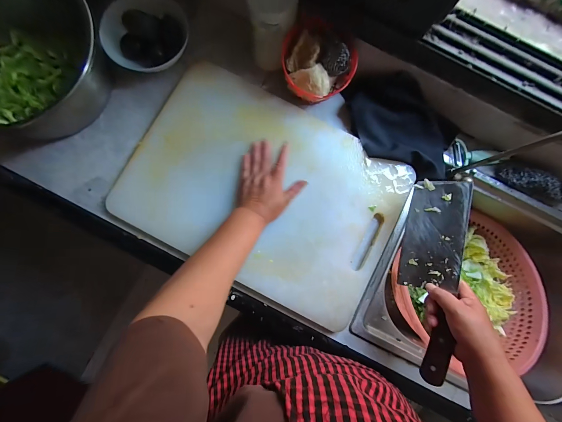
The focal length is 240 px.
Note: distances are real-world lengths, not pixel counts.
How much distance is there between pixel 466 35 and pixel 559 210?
404 millimetres

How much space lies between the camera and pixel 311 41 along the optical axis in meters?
0.430

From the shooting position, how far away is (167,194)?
466 millimetres

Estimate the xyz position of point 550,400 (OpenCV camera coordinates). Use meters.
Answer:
(0.527, 0.369, 0.476)

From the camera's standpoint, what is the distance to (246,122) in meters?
0.477

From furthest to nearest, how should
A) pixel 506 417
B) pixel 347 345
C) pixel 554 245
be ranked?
pixel 554 245, pixel 347 345, pixel 506 417

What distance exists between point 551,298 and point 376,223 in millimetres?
447

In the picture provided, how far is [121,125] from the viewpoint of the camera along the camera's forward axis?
47.8 centimetres

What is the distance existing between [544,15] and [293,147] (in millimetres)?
499

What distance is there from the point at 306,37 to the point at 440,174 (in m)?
0.351

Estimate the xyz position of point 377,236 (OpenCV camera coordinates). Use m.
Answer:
(0.187, 0.050, 0.473)

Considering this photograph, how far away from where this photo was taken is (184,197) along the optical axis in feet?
1.530

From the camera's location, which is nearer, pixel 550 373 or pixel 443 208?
pixel 443 208

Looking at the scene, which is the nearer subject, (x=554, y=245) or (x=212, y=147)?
(x=212, y=147)

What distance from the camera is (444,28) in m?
0.412

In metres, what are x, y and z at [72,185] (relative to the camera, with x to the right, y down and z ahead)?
(-0.392, -0.048, 0.458)

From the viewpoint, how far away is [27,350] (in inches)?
48.76

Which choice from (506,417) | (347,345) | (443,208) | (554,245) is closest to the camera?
(506,417)

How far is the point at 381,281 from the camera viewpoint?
1.556ft

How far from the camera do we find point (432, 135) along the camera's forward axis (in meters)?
0.485

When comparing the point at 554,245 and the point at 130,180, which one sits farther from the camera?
the point at 554,245

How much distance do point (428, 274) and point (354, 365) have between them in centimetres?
18.3

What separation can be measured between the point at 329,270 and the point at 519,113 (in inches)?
17.16
